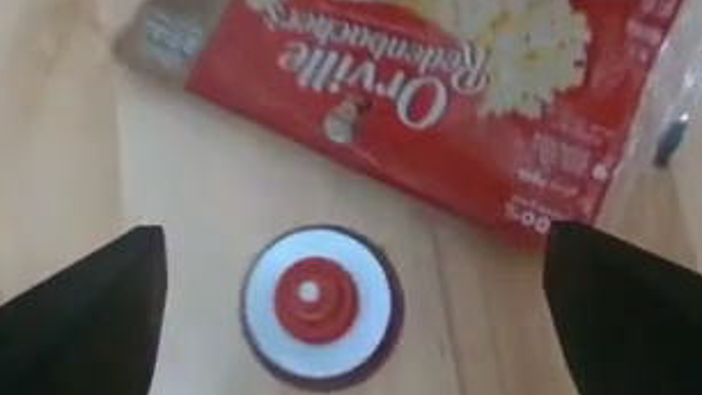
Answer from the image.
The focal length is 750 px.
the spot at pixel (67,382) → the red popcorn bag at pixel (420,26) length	19 cm
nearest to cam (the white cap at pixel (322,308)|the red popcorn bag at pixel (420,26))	The white cap
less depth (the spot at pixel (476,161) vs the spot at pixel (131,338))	The spot at pixel (131,338)
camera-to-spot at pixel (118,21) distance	26 cm
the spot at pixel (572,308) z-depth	10 cm
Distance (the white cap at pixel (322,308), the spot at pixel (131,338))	5 cm
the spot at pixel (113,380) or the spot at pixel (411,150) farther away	The spot at pixel (411,150)
